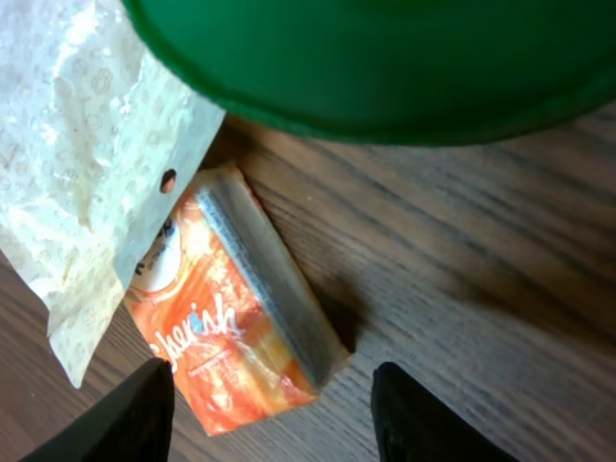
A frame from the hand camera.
- Please estimate how far the cream pouch near (37, 153) lies from the small orange packet near (235, 320).
- 96 millimetres.
- depth of the cream pouch near (37, 153)
- 141 millimetres.
- How far does the small orange packet near (235, 320) lie from the point of view of this shot?
- 116 millimetres.
- Tell me the distance between the camera and point (107, 288).
- 126 millimetres.
- Say whether point (254, 157) sits closer to the lens than point (214, 249) does.
- No.
